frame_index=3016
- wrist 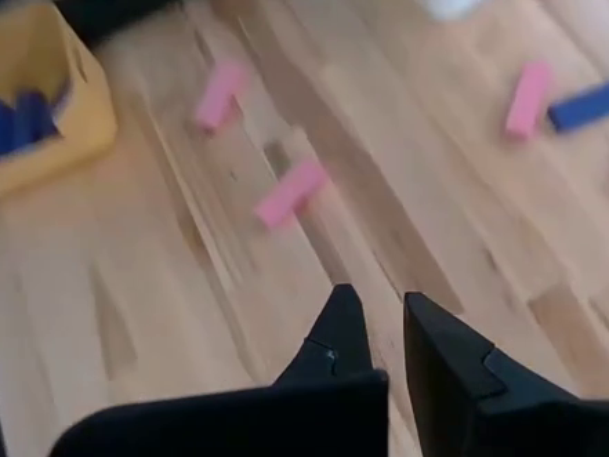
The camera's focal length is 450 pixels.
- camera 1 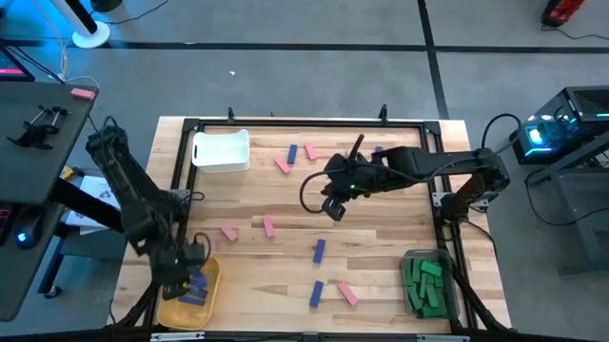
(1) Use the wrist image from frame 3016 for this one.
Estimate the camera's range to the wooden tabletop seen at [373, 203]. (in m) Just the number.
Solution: 0.402
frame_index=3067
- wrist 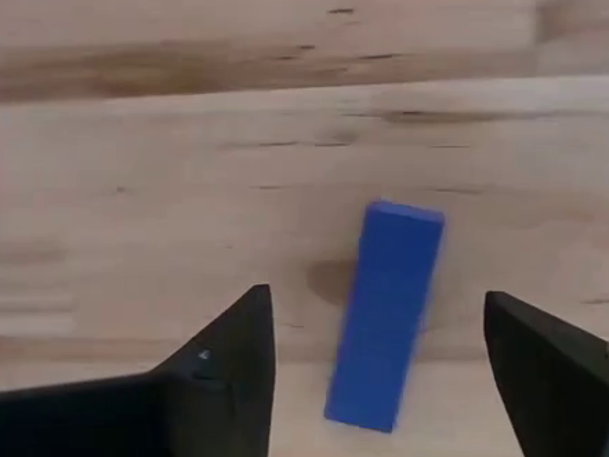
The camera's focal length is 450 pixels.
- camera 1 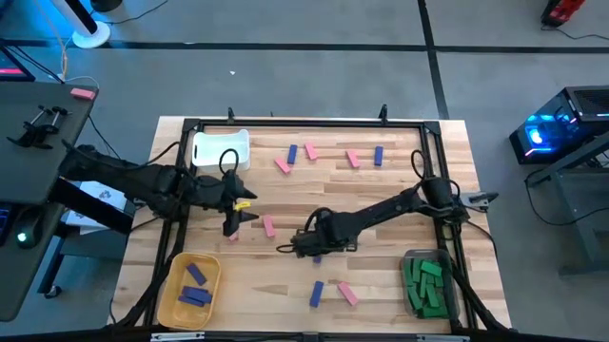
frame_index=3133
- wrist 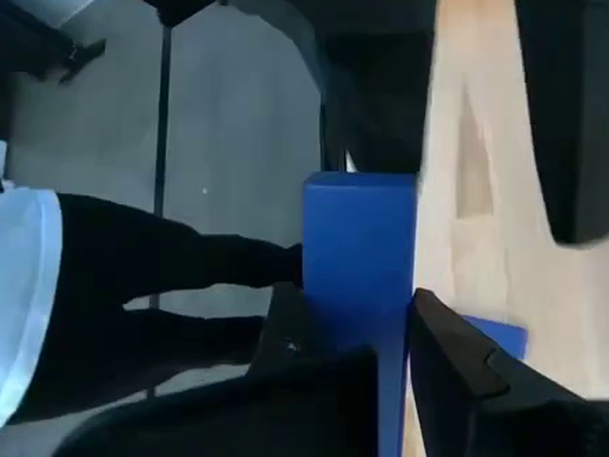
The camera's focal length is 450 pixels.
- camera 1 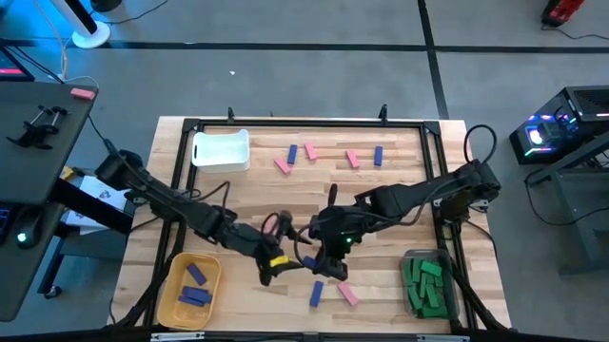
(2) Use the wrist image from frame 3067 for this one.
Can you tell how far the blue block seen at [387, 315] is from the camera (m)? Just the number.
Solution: 0.140
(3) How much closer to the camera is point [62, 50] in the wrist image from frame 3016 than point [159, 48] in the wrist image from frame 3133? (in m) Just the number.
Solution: 1.898
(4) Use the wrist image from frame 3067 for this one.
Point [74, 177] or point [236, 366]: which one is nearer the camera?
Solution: point [236, 366]
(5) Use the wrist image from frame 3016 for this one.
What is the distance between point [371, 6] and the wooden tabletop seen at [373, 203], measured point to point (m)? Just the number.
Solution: 0.222
